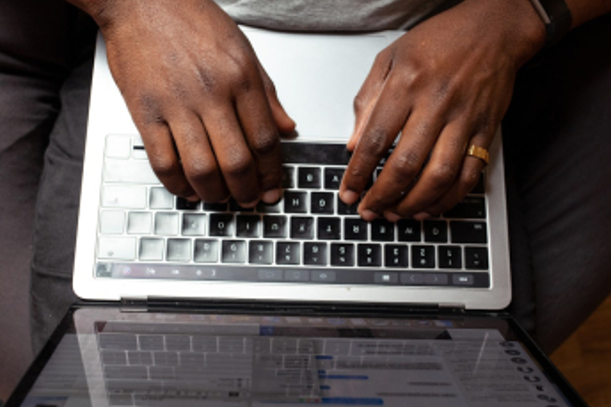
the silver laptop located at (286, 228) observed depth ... 0.52 m.
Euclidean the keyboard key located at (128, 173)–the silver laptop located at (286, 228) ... 0.12 m.
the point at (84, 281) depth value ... 0.51 m.
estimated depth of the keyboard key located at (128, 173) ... 0.52 m.
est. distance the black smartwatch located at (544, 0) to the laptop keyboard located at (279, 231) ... 0.25 m.
